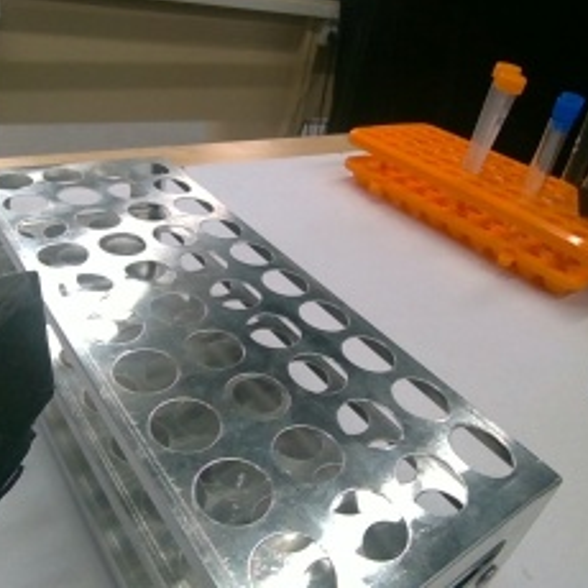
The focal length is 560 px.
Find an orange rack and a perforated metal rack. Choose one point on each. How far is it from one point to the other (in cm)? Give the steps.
Orange rack: pixel (566, 249), depth ≈ 38.5 cm
Perforated metal rack: pixel (279, 461), depth ≈ 14.3 cm
Difference across the image ≈ 21.8 cm
Depth difference = 38.5 - 14.3 = 24.2 cm
Straight-line distance = sqrt(difference across the image^2 + depth difference^2) = sqrt(21.8^2 + 24.2^2) = 32.6 cm
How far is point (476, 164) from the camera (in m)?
0.462
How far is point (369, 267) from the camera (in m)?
0.400
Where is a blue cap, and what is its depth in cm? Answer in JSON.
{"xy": [568, 100], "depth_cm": 37.0}
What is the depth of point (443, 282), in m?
0.399
